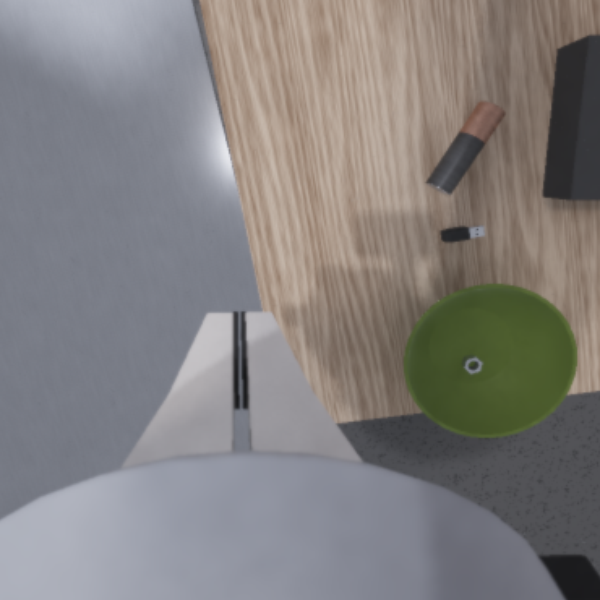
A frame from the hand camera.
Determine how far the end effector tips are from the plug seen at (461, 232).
~280 mm
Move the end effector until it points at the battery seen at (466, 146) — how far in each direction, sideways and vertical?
172 mm to the right; 6 mm up
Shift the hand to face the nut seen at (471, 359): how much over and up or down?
195 mm to the right; 163 mm down
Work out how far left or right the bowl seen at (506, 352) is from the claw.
227 mm to the right
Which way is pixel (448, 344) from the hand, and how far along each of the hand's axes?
180 mm to the right; 157 mm down; 191 mm forward
